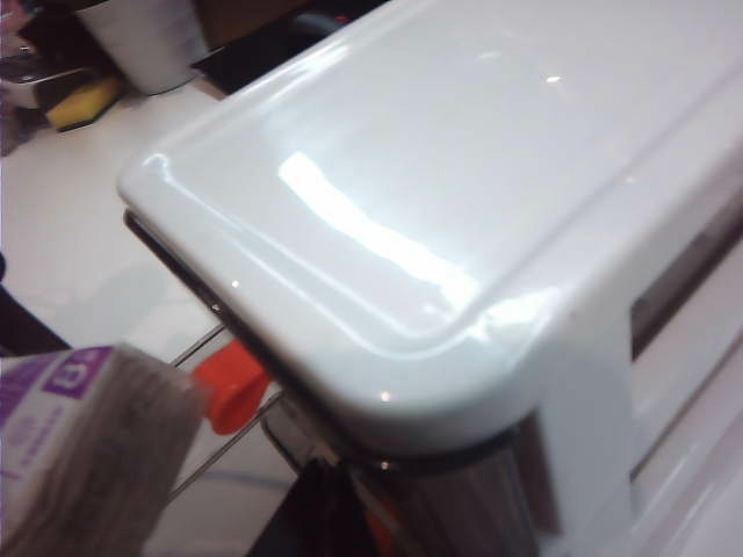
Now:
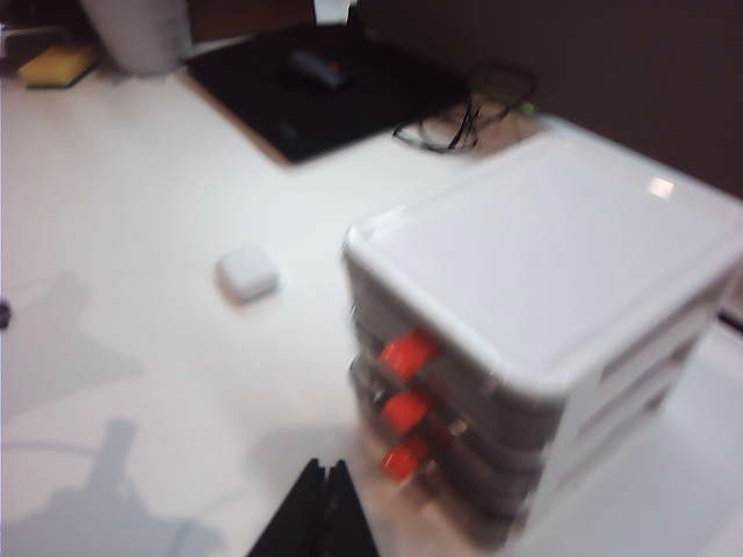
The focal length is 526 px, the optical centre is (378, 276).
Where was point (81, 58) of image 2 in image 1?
[104, 90]
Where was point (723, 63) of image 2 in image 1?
out of view
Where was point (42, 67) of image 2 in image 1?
[67, 107]
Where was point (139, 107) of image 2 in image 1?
[155, 120]
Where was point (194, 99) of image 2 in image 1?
[208, 99]
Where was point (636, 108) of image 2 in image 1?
out of view
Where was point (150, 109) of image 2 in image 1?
[164, 120]
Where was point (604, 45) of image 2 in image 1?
out of view
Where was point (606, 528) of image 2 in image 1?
out of view
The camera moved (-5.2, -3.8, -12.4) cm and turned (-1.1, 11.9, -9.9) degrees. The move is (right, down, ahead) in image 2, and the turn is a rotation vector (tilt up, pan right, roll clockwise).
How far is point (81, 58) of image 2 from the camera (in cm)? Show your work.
Same point in image 1: (104, 90)
Lens distortion: small
Without the rotation = (104, 90) rotated by (1.1, -11.9, 9.9) degrees = (-12, -10)
Parallax in x = -12 − 81 = -93 px
Pixels from centre = -12 − 378 = -390 px
Depth = (focal length × move right − pixels from centre × move ahead) ÷ parallax = (526 × (-5.2) − (-390) × (-12.4)) ÷ (-93) = (-2735.2 − 4836) ÷ (-93) = -7571.2 ÷ (-93) = 81.4 cm
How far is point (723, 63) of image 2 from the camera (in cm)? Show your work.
Same point in image 1: out of view, so can't triangulate
Estimated depth ≈ 42.7 cm
